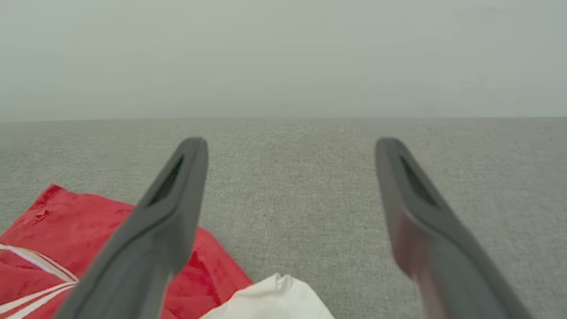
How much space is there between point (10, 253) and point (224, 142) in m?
0.204

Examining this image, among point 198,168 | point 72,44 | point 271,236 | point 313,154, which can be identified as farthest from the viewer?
point 72,44

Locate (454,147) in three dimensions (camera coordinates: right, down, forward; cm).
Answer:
(15.0, -1.1, 36.5)

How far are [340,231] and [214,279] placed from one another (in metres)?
0.089

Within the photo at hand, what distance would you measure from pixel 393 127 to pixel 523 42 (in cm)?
26.0

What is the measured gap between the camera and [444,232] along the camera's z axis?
0.260 feet

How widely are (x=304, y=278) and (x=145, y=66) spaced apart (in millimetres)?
488

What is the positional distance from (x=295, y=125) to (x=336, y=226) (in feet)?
0.563

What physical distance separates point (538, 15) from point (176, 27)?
18.95 inches

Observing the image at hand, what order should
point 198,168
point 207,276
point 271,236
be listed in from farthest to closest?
point 271,236 > point 207,276 > point 198,168

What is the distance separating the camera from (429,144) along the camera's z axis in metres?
0.373

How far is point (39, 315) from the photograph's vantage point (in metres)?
0.199

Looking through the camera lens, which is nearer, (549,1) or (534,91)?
(549,1)

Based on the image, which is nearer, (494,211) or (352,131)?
(494,211)

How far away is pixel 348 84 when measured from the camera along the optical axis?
0.594 meters

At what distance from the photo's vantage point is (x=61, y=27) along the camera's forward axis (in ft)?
2.035

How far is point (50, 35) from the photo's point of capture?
631 mm

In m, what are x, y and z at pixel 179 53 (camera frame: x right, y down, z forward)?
(-0.154, -0.157, 0.611)

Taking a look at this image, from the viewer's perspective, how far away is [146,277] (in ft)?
0.241

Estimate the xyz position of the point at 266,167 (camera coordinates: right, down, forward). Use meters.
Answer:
(-0.014, 0.006, 0.354)

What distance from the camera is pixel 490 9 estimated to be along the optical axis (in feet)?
1.680

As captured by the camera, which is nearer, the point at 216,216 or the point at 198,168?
the point at 198,168

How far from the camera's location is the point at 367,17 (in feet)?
1.778
